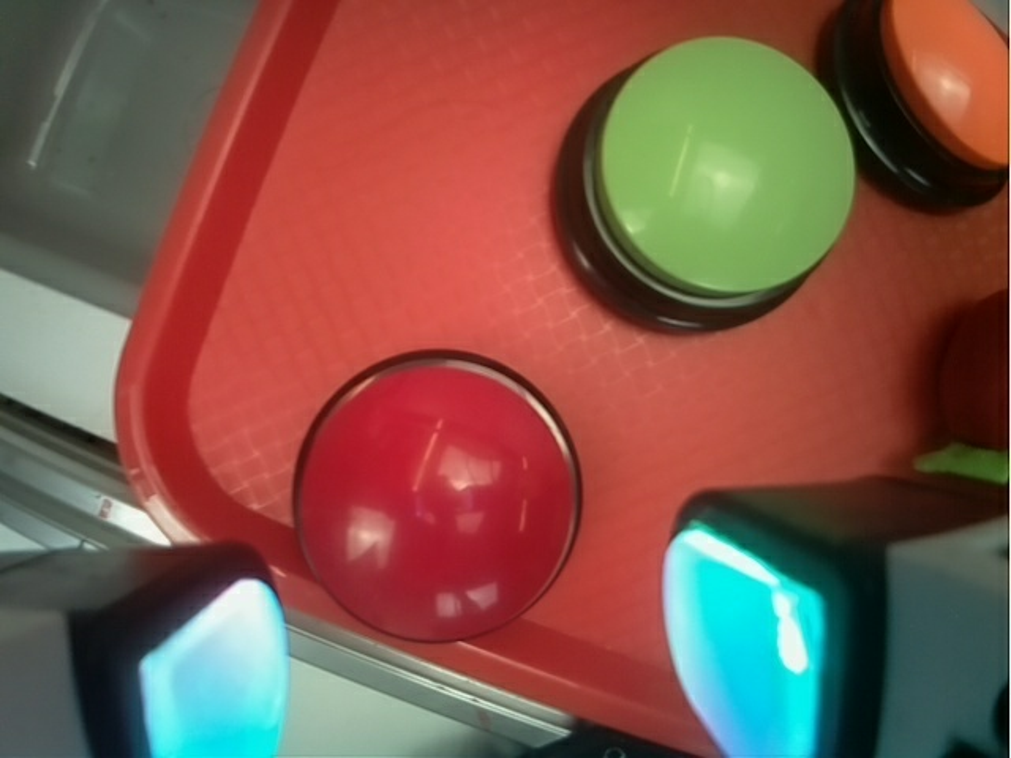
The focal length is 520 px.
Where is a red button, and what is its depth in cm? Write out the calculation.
Location: (436, 496)
Edge pixels: (437, 351), (437, 641)
Size in the image = 641 − 351 = 290 px
Actual size ≈ 7.6 cm
Depth = focal length × actual size ÷ size in the image = 520 × 7.6 ÷ 290 = 13.6 cm
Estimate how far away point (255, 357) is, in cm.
16.7
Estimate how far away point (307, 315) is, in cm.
16.7
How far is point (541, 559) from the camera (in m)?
0.133
